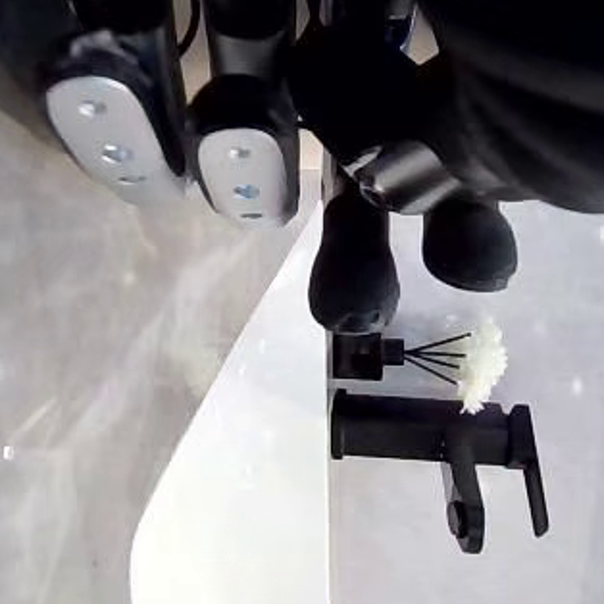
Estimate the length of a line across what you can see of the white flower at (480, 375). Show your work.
Real size ≈ 8.4 cm
Edge pixels: (473, 414), (492, 318)
Size in the image = √((492 - 473)² + (414 - 318)²) = 98 px
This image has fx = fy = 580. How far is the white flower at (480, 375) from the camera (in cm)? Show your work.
Distance from the camera = focal length × real size / size in the image = 580 × 8.4 / 98 = 49.7 cm
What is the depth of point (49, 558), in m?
0.10
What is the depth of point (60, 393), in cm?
9.8
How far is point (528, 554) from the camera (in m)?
0.58
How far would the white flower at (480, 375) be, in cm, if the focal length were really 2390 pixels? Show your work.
Distance from the camera = focal length × real size / size in the image = 2390 × 8.4 / 98 = 204.9 cm
